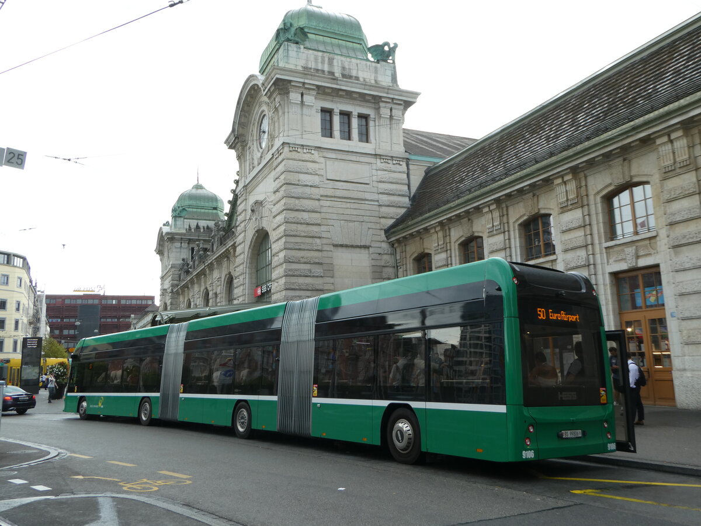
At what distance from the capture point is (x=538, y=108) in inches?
899

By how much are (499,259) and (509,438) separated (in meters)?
2.52

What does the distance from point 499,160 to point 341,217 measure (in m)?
8.30

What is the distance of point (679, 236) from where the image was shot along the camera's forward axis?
15.2m

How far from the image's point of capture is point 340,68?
97.3ft

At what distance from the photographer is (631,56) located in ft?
63.5

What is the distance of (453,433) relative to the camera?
917 cm

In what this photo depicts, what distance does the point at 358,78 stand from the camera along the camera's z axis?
2989cm

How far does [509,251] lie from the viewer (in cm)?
2088

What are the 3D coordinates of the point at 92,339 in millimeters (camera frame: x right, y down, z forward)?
(-9363, 2767, 22969)

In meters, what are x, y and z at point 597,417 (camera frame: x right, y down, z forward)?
(3.60, 2.24, 9.20)

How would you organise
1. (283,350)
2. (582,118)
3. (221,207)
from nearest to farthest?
(283,350)
(582,118)
(221,207)

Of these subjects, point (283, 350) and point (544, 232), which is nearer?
point (283, 350)

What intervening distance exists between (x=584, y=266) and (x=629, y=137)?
3.71 m

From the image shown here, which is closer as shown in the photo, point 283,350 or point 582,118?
point 283,350

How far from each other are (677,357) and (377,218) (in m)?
16.1

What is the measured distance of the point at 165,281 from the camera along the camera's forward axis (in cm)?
6906

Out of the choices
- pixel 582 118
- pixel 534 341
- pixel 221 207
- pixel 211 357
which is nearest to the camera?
pixel 534 341

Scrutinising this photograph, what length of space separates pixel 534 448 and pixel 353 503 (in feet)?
9.14

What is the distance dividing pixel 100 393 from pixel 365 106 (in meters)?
17.4

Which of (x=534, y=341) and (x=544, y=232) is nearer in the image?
(x=534, y=341)

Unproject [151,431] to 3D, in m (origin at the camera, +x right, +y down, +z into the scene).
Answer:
(-5.36, 4.53, 17.06)

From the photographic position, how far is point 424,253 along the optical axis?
2625 cm
